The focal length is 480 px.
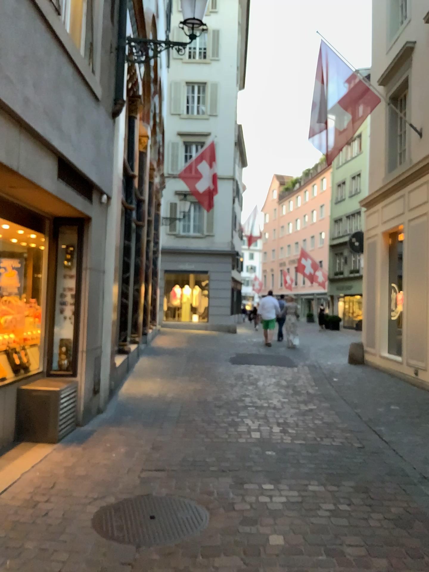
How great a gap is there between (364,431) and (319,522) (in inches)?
86.1

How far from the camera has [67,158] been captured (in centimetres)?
417

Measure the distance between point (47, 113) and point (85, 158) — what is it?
39.7 inches

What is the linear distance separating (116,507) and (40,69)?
310 centimetres

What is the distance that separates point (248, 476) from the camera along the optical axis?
3633 mm

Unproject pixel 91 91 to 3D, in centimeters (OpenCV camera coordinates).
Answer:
(-124, -191, 488)

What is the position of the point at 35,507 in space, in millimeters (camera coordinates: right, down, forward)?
(-1121, 1434, 3027)

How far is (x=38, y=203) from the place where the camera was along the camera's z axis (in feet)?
14.3

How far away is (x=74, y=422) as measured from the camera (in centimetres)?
494

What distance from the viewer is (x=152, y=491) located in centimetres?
335

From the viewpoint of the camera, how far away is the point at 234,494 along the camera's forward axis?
3311mm

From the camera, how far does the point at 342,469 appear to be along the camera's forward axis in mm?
3809

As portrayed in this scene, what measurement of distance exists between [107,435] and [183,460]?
97cm

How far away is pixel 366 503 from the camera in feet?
10.5

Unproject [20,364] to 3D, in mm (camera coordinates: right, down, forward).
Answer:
(-1839, 802, 4562)

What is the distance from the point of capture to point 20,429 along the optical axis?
173 inches
